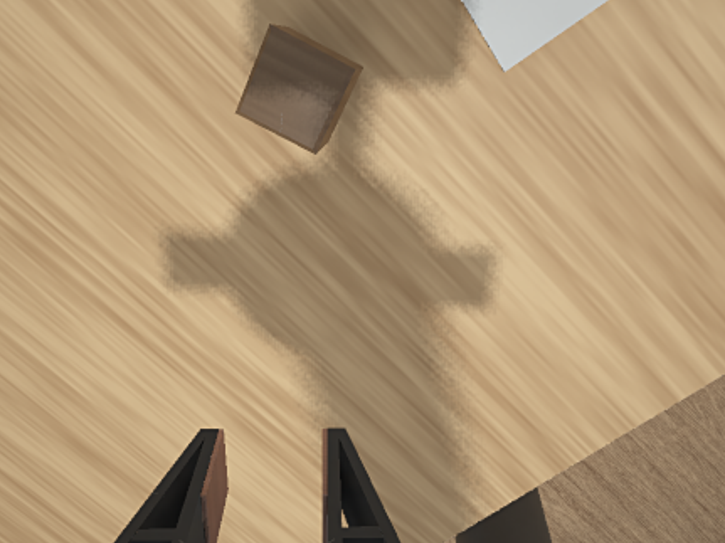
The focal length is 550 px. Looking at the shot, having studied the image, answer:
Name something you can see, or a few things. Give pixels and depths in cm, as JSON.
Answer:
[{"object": "cube", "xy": [298, 88], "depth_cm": 16.5}]

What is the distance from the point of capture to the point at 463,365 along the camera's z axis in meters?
0.225

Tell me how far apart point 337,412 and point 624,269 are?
5.03 inches

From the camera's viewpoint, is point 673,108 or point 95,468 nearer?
point 673,108

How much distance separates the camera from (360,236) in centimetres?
20.9

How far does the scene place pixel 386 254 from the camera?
0.211 meters

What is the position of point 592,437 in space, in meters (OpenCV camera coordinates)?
(0.095, 0.069, 0.232)

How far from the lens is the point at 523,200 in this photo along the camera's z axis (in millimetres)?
199

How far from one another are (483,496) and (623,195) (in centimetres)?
14.2

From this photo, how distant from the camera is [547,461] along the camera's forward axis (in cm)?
23.8

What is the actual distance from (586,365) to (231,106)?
16.6 centimetres

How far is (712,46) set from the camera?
176mm

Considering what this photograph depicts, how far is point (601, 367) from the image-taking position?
8.65 inches

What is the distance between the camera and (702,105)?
0.182 meters

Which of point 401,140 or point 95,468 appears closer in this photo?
point 401,140

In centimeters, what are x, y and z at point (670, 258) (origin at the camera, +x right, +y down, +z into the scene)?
(10.9, -0.5, 20.1)
